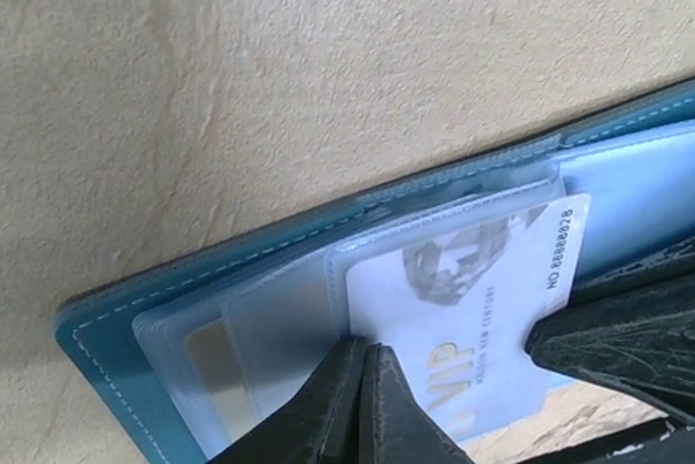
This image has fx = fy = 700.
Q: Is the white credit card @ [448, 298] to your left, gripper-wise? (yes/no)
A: No
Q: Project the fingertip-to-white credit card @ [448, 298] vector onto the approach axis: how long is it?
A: 0.9 cm
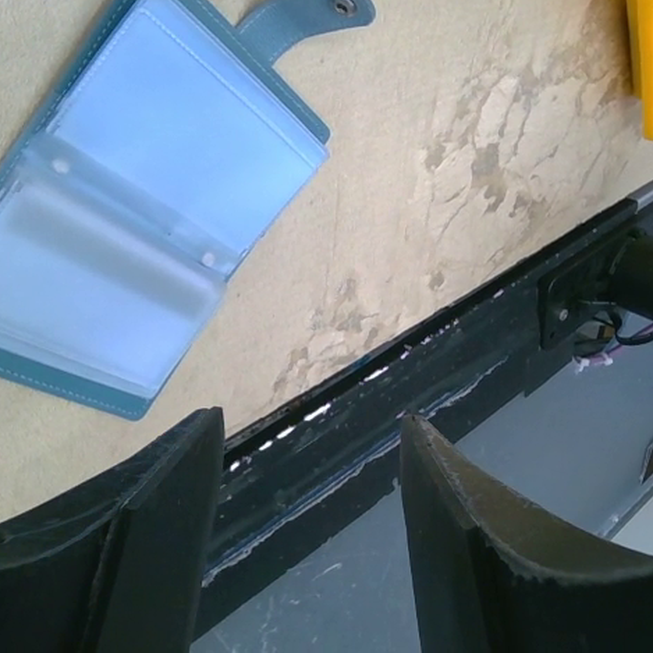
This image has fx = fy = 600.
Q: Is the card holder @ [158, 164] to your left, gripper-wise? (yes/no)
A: Yes
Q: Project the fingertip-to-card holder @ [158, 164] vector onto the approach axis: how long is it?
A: 11.2 cm
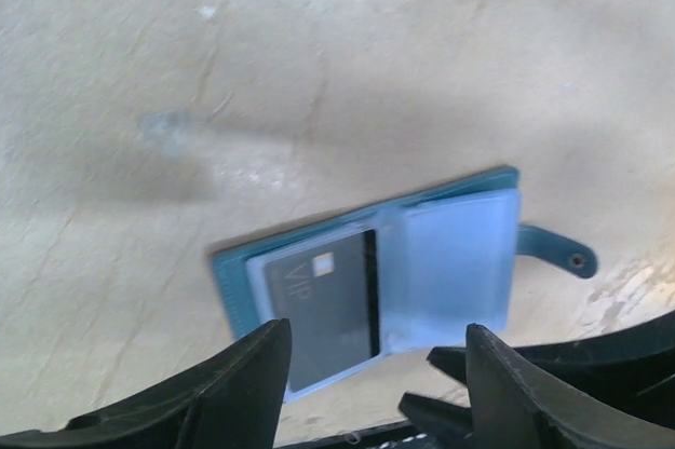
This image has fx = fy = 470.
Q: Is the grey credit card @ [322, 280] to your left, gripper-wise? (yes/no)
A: Yes
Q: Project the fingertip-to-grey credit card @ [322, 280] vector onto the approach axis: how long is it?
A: 5.3 cm
